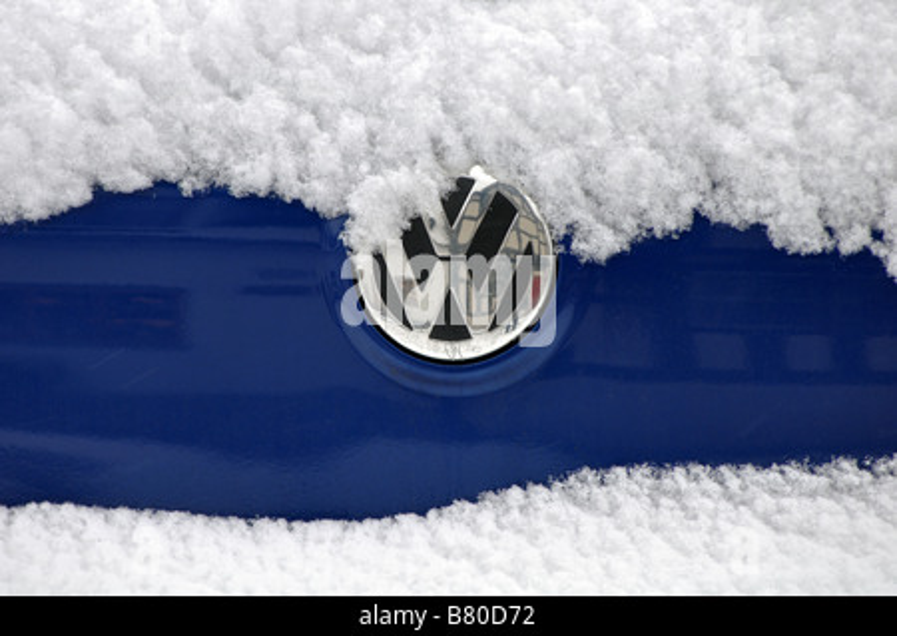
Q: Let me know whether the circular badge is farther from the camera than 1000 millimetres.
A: no
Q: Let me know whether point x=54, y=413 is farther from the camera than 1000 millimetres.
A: no
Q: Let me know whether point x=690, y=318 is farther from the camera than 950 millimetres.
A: no
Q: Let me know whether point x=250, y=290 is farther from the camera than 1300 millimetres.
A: no
